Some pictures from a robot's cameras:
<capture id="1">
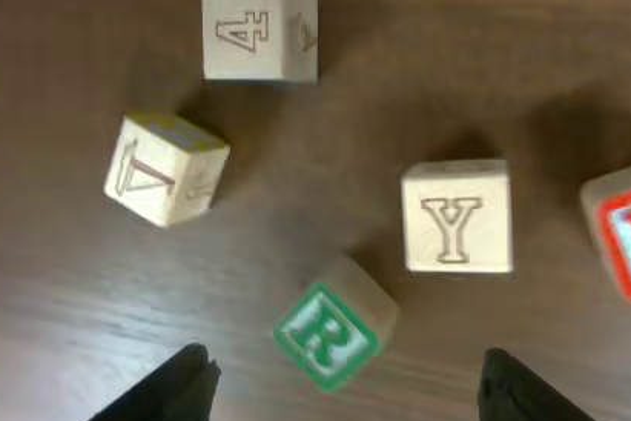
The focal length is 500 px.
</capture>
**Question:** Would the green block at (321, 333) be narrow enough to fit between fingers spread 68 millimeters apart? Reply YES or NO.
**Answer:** YES

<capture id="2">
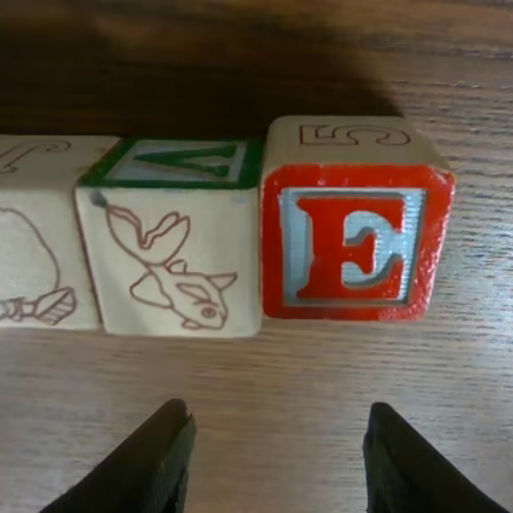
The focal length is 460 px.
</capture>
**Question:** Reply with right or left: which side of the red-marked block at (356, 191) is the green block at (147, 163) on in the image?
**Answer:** left

